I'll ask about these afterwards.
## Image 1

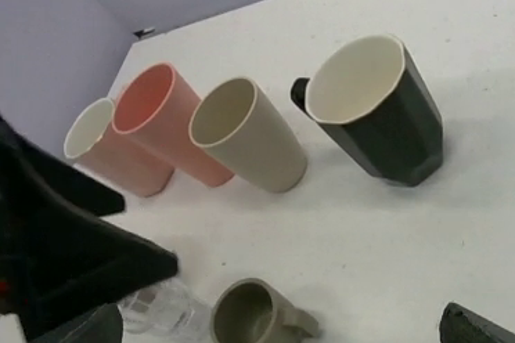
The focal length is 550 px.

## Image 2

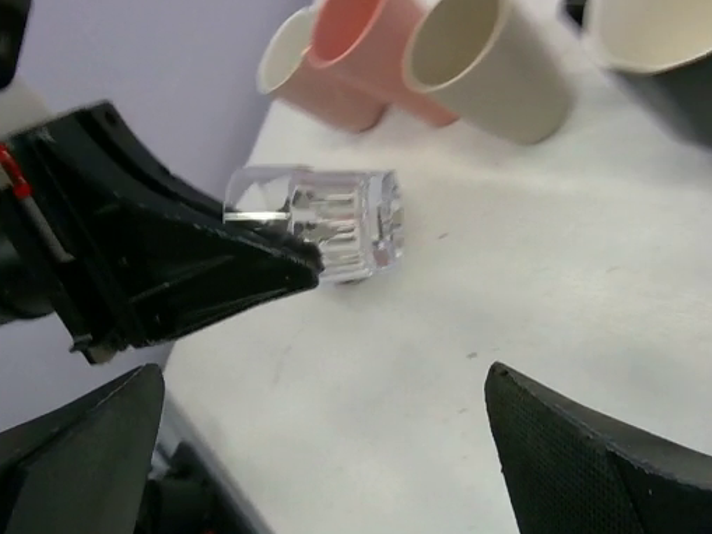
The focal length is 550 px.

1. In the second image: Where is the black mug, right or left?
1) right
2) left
1)
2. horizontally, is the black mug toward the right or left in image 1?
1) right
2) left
1)
